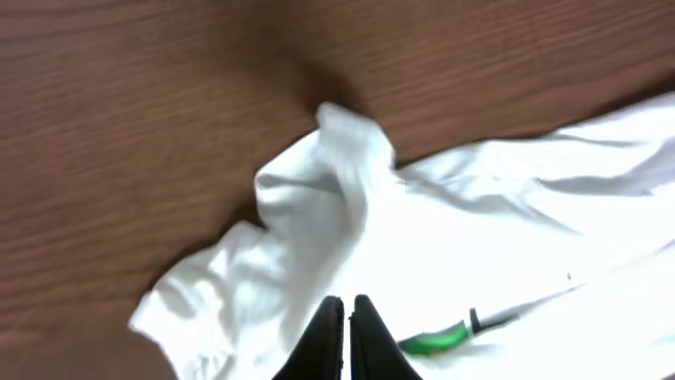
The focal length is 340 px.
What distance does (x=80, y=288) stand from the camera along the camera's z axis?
248 millimetres

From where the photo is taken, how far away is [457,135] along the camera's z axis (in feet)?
0.874

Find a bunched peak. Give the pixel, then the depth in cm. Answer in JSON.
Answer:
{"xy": [338, 158], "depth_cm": 23.5}

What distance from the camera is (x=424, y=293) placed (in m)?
0.253

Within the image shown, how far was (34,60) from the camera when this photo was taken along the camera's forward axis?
238mm

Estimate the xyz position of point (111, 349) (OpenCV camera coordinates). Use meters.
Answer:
(-0.171, 0.118, 0.251)

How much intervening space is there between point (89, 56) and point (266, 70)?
0.125m

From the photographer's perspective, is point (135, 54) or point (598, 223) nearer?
point (135, 54)

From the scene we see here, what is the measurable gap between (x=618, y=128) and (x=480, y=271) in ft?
0.544

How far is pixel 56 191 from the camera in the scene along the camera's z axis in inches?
9.57

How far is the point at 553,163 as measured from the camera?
27.2 cm

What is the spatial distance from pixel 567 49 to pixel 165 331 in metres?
0.374

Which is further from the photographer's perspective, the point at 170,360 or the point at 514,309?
the point at 514,309

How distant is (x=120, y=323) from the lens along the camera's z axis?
25.1 centimetres

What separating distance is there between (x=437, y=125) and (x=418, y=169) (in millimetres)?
38

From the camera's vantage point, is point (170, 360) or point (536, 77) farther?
point (536, 77)

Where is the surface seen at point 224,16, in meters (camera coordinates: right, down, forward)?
(-0.085, -0.127, 0.247)

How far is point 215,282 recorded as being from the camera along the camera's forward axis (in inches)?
9.37
